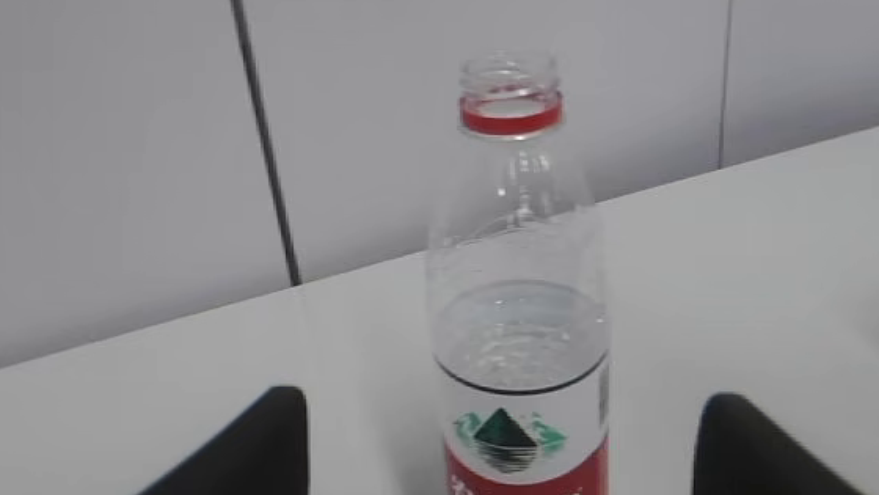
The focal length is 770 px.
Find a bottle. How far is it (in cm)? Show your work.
Position in the image: (517, 344)
Opposite edges: (432, 346), (609, 333)
Size in pixels = √((609 − 432)² + (346 − 333)²) = 177 px
Physical size ≈ 5.6 cm
Distance from the camera = focal length × physical size / size in pixels = 770 × 5.6 / 177 = 24.4 cm
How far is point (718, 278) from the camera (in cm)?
48.5
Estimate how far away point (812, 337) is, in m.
0.425
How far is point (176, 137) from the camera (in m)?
0.474
